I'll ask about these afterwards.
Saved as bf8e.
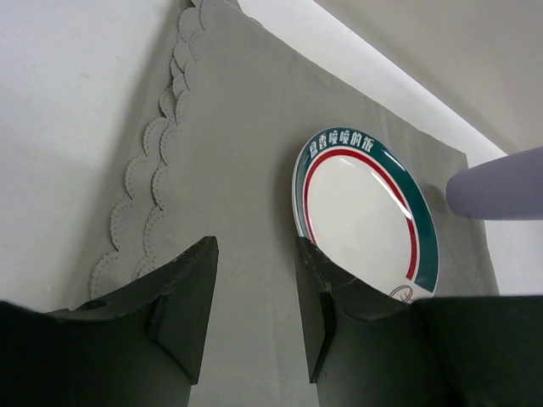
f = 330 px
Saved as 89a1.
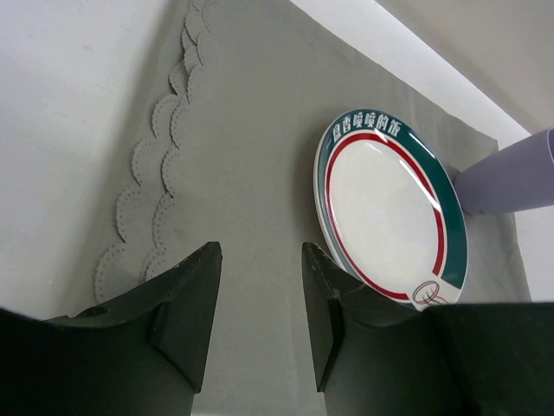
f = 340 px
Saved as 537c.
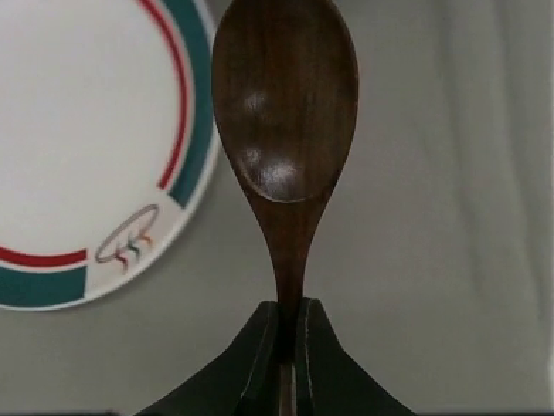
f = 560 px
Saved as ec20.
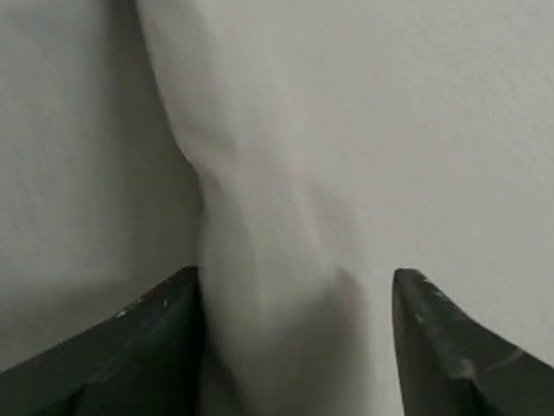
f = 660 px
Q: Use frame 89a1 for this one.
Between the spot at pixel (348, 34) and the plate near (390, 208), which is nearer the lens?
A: The plate near (390, 208)
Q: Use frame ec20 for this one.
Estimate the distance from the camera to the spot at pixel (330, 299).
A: 155 millimetres
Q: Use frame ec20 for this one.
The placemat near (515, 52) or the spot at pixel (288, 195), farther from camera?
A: The placemat near (515, 52)
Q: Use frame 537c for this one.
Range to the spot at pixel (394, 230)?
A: 264 millimetres
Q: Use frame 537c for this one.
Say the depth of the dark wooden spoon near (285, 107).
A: 132 millimetres
